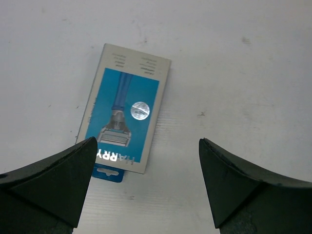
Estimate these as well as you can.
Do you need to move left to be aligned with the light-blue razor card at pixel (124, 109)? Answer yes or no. Yes.
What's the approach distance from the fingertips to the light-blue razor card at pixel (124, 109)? 11.8 centimeters ahead.
